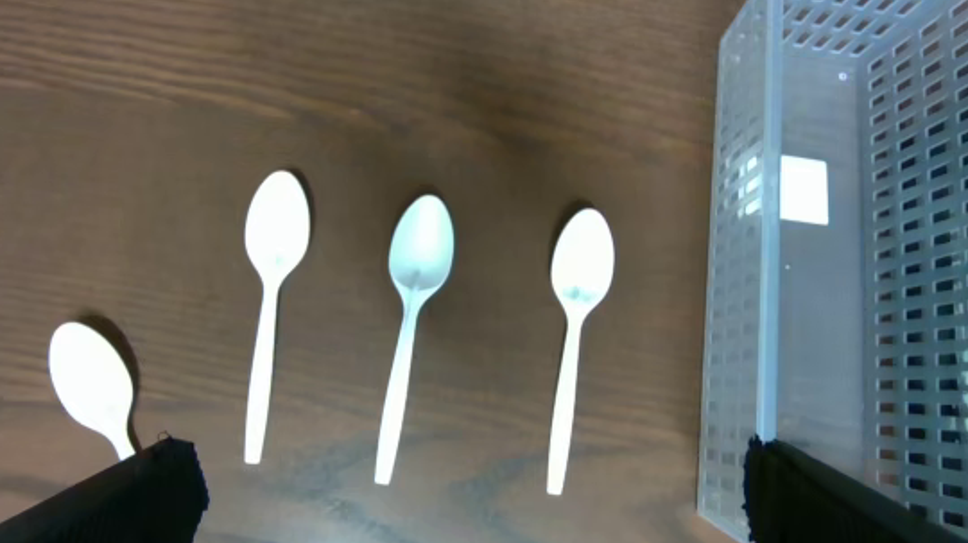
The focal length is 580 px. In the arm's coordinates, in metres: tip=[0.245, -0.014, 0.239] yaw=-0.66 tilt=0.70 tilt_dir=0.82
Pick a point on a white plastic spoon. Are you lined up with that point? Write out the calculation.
White plastic spoon: pixel (86, 364)
Where the gripper would land if lowered straight down: (428, 424)
Error right in the image ≈ -0.190 m
Error up in the image ≈ 0.030 m
Image right, in the arm's axes = (cos(yaw), sin(yaw)) = (cos(-0.66), sin(-0.66)) = (0.790, -0.613)
Image up, in the arm's axes = (-sin(yaw), cos(yaw)) = (0.613, 0.790)
Move = error right × image right + error up × image up = -0.190 × (0.790, -0.613) + 0.030 × (0.613, 0.790) = (-0.132, 0.140) m
Goal = tip + move = (0.245, -0.014) + (-0.132, 0.140) = (0.113, 0.126) m
Length of the move = √((-0.132)² + 0.140²) = 0.192 m
Lined up (within 0.02 m)? 0.192 ≥ 0.02, so no
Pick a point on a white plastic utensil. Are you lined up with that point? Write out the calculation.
White plastic utensil: pixel (420, 258)
Where the gripper would land if lowered straight down: (428, 424)
Error right in the image ≈ -0.008 m
Error up in the image ≈ 0.095 m
Image right, in the arm's axes = (cos(yaw), sin(yaw)) = (cos(-0.66), sin(-0.66)) = (0.790, -0.613)
Image up, in the arm's axes = (-sin(yaw), cos(yaw)) = (0.613, 0.790)
Move = error right × image right + error up × image up = -0.008 × (0.790, -0.613) + 0.095 × (0.613, 0.790) = (0.052, 0.080) m
Goal = tip + move = (0.245, -0.014) + (0.052, 0.080) = (0.297, 0.066) m
Length of the move = √(0.052² + 0.080²) = 0.095 m
Lined up (within 0.02 m)? 0.095 ≥ 0.02, so no
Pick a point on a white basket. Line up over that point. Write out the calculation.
White basket: pixel (866, 357)
Where the gripper would land if lowered straight down: (428, 424)
Error right in the image ≈ 0.270 m
Error up in the image ≈ 0.042 m
Image right, in the arm's axes = (cos(yaw), sin(yaw)) = (cos(-0.66), sin(-0.66)) = (0.790, -0.613)
Image up, in the arm's axes = (-sin(yaw), cos(yaw)) = (0.613, 0.790)
Move = error right × image right + error up × image up = 0.270 × (0.790, -0.613) + 0.042 × (0.613, 0.790) = (0.239, -0.132) m
Goal = tip + move = (0.245, -0.014) + (0.239, -0.132) = (0.484, -0.146) m
Length of the move = √(0.239² + (-0.132)²) = 0.273 m
Lined up already (within 0.02 m)? 0.273 ≥ 0.02, so no
